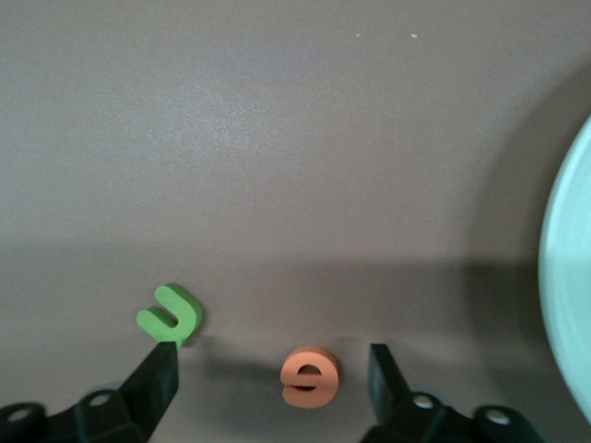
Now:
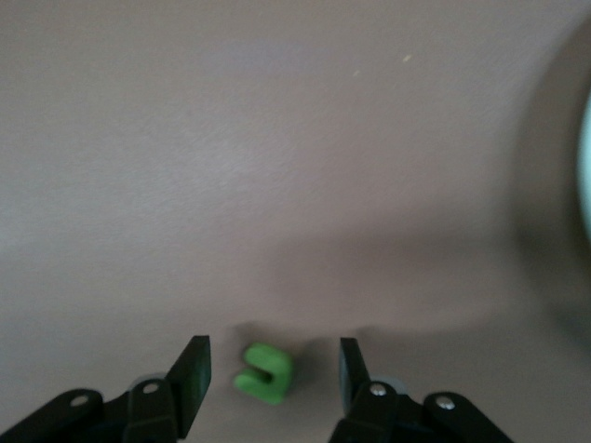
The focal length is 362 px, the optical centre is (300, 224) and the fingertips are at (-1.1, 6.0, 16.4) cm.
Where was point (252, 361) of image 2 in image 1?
[162, 301]
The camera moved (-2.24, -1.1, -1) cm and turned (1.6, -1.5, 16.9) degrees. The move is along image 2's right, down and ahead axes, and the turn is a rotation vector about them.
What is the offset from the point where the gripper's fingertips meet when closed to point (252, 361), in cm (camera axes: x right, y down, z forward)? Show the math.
Same point in image 1: (162, 301)
Lens distortion: small
Corrected for the turn = (162, 301) rotated by (-1.6, 1.5, -16.9) degrees = (201, 346)
Shift in x = 201 − 252 = -51 px
Pixels from centre = 201 − 300 = -99 px
Depth = (focal length × move right − pixels from centre × move ahead) ÷ shift = (362 × (-2.24) − (-99) × (-1)) ÷ (-51) = (-810.88 − 99) ÷ (-51) = -909.88 ÷ (-51) = 17.8 cm
Right of the camera = (x − centre x) × depth ÷ focal length = (252 − 300) × 17.8 ÷ 362 = -2.4 cm
Down from the camera = (y − centre y) × depth ÷ focal length = (361 − 224) × 17.8 ÷ 362 = 6.7 cm
From the fingertips = (right, down, depth) − fingertips = (-2.4, 6.7, 17.8) − (-1.1, 6.0, 16.4) = (-1.3, 0.7, 1.4) cm
If I closed now, would that point be between the fingertips? maybe
